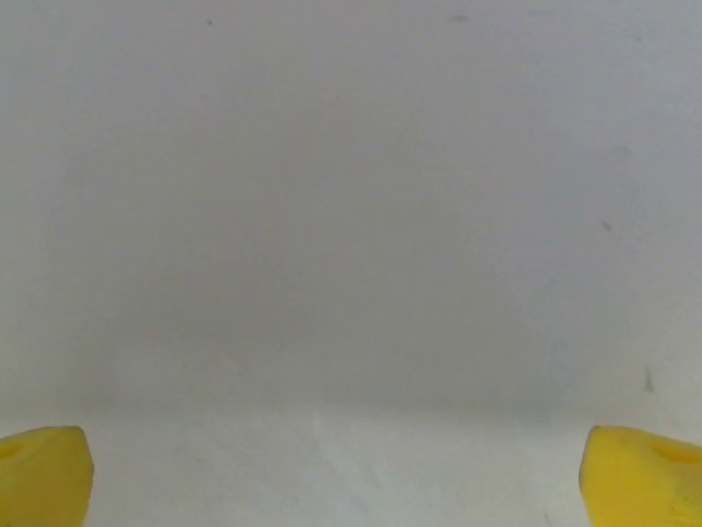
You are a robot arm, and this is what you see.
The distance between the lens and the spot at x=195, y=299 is 103 mm.
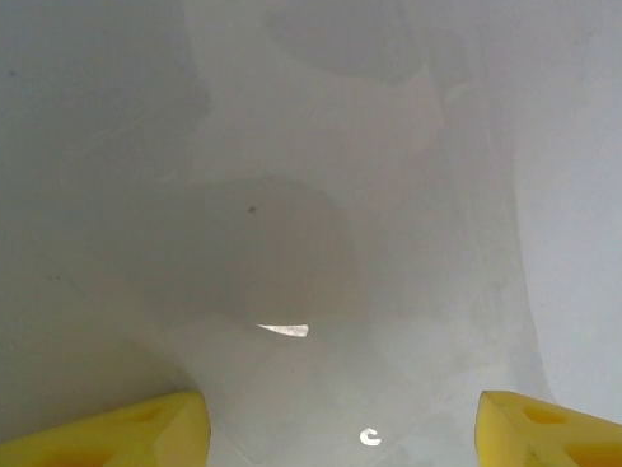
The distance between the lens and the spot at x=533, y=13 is 97 mm.
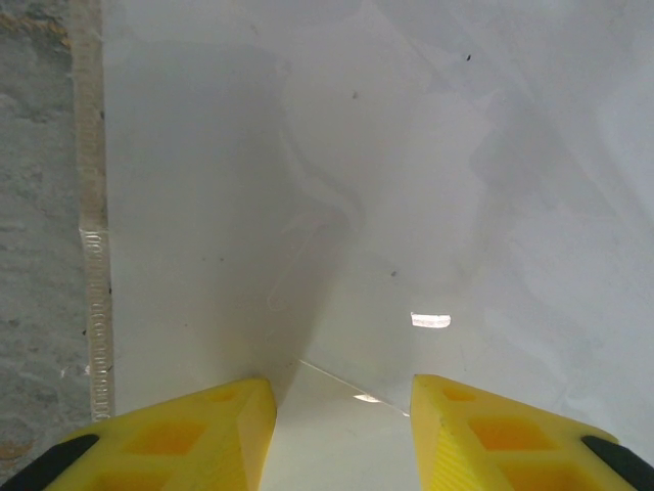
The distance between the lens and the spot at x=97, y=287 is 77 mm.
